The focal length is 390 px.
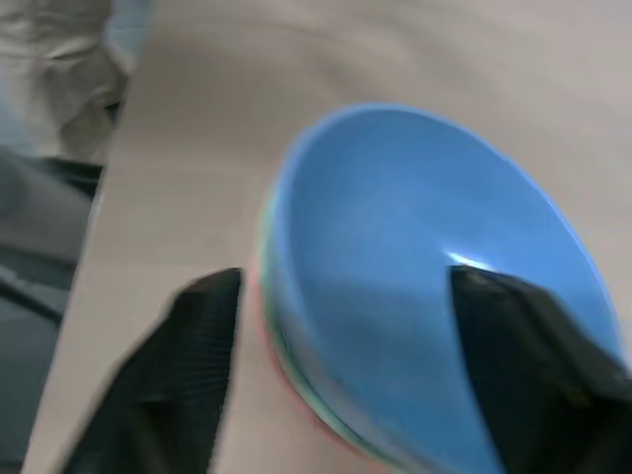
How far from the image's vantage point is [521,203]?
17.9 cm

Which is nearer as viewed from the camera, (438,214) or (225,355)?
(225,355)

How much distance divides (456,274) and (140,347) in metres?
0.074

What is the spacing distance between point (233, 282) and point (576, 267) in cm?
15.4

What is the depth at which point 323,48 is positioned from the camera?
30.4cm

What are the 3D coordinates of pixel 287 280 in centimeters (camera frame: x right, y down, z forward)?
(-0.6, 1.2, 10.6)

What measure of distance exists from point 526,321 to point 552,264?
123 mm

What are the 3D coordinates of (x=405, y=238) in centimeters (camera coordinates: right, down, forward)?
(4.3, 0.1, 17.8)

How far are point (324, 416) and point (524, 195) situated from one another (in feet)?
0.445

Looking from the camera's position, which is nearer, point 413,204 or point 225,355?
point 225,355

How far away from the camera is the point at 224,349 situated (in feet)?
0.276

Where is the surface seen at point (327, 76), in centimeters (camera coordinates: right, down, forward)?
(1.3, -12.0, 29.1)

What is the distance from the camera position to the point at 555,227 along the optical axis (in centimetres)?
17.6

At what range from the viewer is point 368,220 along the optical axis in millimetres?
169

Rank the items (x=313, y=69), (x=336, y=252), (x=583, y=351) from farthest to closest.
1. (x=313, y=69)
2. (x=336, y=252)
3. (x=583, y=351)

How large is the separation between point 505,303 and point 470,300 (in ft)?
0.043

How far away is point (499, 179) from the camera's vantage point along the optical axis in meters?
0.178

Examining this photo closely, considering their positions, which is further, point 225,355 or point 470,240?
point 470,240

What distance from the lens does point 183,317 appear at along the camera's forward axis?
7.5 cm

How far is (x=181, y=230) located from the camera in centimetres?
20.6

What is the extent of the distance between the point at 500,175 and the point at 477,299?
0.112 metres

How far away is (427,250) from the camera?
0.592 feet

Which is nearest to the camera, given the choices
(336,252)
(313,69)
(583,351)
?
(583,351)
